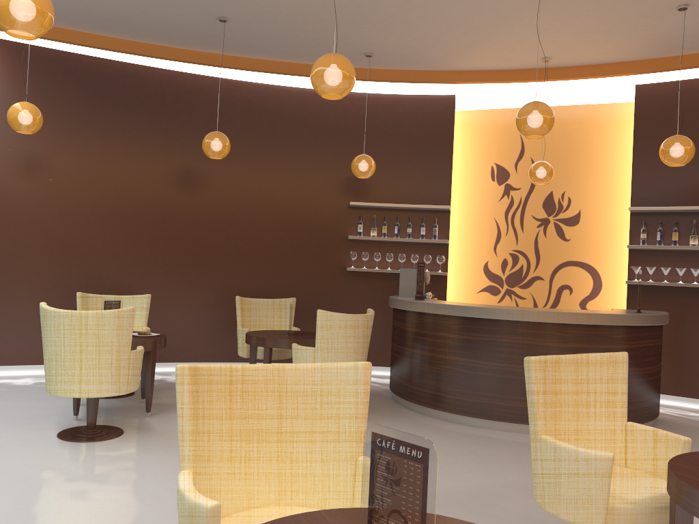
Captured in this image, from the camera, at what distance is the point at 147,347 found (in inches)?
206

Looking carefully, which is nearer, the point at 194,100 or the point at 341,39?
the point at 341,39

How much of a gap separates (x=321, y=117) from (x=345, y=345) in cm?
394

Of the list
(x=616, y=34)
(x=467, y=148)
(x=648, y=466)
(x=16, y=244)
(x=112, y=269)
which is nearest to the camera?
(x=648, y=466)

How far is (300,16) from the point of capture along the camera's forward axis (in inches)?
249

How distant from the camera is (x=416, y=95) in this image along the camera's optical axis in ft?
26.9

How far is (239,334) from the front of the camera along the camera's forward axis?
678 centimetres

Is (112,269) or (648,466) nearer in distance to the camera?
(648,466)

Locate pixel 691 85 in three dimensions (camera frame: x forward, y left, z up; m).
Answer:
(7.06, -3.99, 2.06)

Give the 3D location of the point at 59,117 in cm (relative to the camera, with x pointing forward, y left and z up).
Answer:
(712, 342, 171)

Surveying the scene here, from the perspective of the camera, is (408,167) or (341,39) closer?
(341,39)

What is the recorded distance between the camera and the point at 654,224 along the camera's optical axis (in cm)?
720

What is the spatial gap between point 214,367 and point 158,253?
576 centimetres

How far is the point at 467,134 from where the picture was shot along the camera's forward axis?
8.83 metres

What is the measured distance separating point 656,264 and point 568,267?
128 cm

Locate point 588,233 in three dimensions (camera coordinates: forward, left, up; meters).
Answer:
(8.21, -3.23, 0.39)

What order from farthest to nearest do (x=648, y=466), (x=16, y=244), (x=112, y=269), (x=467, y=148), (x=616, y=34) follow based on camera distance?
(x=467, y=148) → (x=112, y=269) → (x=16, y=244) → (x=616, y=34) → (x=648, y=466)

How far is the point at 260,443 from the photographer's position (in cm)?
228

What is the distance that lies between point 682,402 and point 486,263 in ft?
9.83

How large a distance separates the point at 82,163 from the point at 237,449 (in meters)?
6.02

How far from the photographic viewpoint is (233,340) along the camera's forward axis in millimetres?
7908

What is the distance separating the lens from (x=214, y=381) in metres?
2.17

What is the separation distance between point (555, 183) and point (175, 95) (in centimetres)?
520
